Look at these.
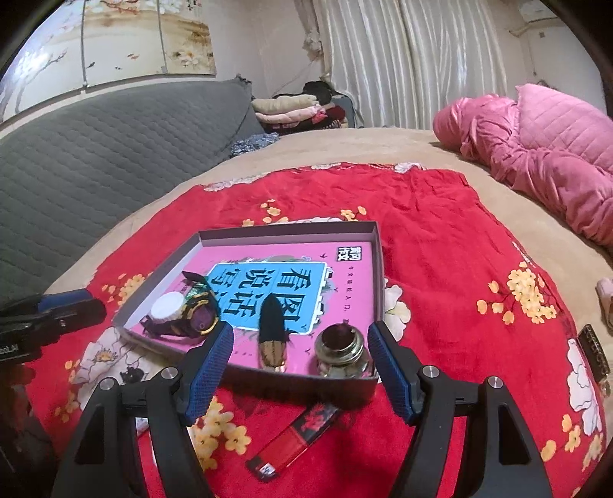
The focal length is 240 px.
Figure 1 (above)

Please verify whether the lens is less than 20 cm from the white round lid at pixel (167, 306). no
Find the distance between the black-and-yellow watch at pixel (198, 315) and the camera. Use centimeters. 21.3 cm
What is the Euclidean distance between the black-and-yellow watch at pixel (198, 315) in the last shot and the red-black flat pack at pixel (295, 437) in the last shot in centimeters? 14.4 cm
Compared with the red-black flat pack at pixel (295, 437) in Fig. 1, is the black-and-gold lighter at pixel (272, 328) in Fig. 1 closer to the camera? no
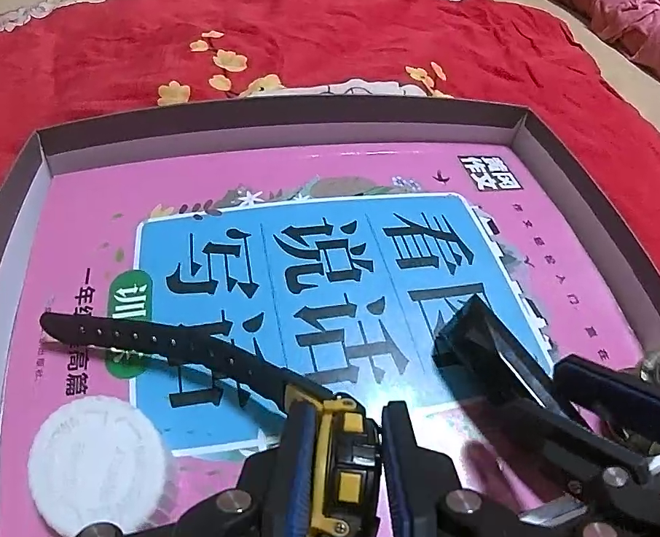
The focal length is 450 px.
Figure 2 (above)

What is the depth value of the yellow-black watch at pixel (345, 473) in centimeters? 9.9 cm
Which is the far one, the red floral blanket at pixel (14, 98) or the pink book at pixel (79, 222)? the red floral blanket
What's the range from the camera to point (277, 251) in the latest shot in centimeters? 19.7 cm
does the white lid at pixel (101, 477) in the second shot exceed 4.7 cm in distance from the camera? yes
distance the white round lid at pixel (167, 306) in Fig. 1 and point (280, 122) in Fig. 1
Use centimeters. 182.2 cm
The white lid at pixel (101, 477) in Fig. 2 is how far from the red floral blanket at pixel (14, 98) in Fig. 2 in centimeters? 30.7 cm
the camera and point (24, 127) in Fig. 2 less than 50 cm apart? yes
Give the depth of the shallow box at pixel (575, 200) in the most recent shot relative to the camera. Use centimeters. 22.7 cm
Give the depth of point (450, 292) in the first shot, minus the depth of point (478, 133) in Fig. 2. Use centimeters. -4.7 cm
